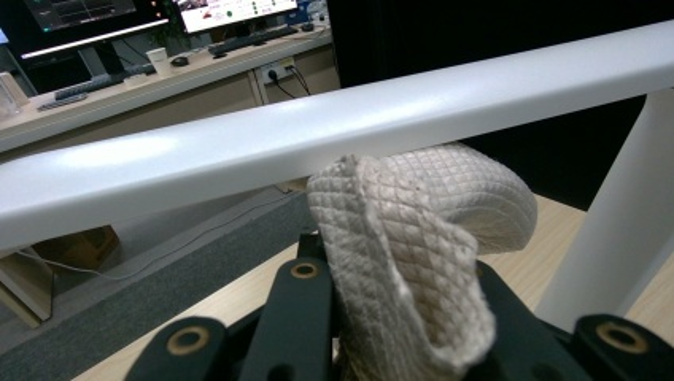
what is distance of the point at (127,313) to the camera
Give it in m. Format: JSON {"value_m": 1.377}
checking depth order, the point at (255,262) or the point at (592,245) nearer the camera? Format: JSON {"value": "point at (592,245)"}
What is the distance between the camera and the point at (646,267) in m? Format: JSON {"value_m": 0.166}
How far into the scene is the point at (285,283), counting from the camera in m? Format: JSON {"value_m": 0.074}
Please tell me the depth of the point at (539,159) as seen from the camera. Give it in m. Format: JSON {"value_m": 1.186}
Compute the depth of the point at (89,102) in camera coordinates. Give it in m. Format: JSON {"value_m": 1.241}
